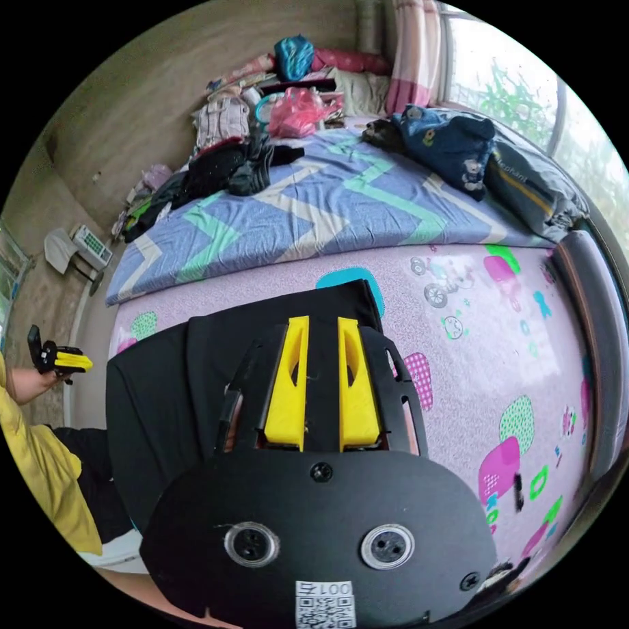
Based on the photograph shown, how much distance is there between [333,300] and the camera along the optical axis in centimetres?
37.0

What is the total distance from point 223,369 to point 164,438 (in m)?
0.203

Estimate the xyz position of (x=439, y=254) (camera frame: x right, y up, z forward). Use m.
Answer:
(0.317, 0.154, 0.415)

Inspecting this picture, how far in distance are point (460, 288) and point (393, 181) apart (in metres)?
0.386

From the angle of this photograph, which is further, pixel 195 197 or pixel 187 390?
pixel 195 197

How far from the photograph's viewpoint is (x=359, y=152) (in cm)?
62.1

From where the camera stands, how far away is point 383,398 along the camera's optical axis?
6.8 cm

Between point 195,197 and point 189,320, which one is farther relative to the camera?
point 195,197

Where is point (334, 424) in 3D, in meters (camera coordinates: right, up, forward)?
(0.031, -0.169, 0.268)

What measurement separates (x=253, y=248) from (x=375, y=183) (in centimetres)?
41.3

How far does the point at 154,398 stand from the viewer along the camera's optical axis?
0.987 feet

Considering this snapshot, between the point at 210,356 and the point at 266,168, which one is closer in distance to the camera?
the point at 210,356

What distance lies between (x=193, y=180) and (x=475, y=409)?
1.092 meters

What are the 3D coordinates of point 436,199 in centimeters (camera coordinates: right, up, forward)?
(36.0, 34.4, 44.6)

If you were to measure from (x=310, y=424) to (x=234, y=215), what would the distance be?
526mm

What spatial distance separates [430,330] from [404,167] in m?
0.625

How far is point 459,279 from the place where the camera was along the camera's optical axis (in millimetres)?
379

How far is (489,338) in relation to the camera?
0.312 metres

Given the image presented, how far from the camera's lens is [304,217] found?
0.427 metres

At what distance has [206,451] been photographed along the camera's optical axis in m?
0.254

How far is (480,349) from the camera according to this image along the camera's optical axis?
0.306 meters
